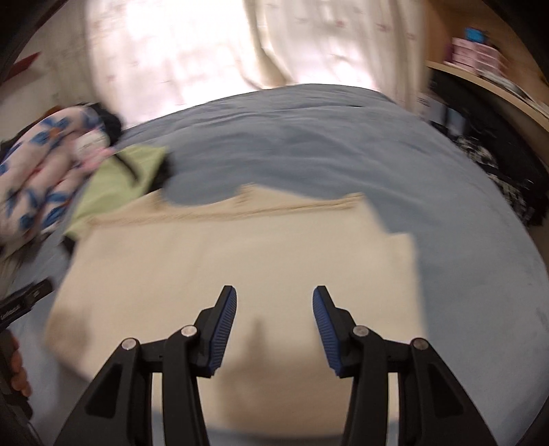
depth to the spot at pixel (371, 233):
25.7 cm
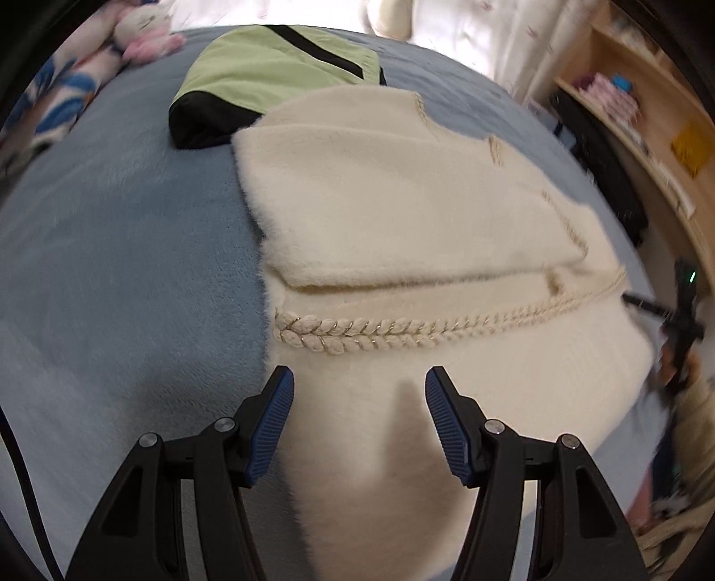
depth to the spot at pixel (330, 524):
9.8 cm
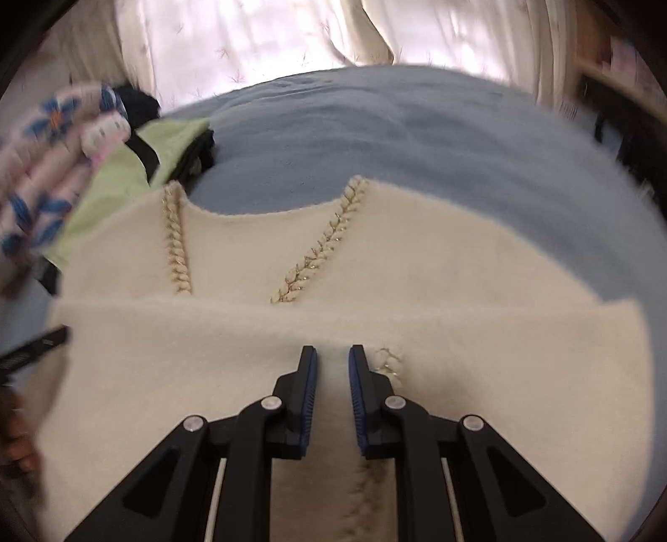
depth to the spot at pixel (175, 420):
9.8 cm
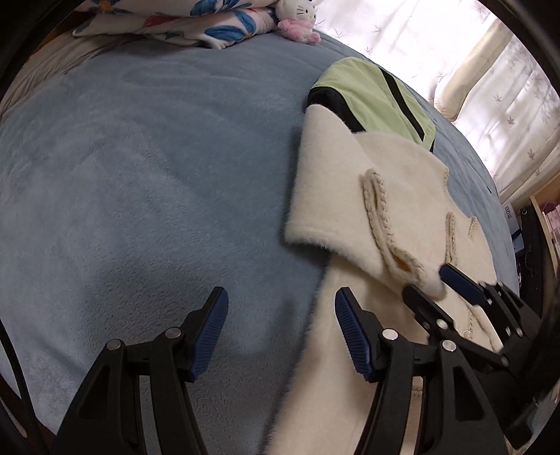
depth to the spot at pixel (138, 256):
13.3 cm
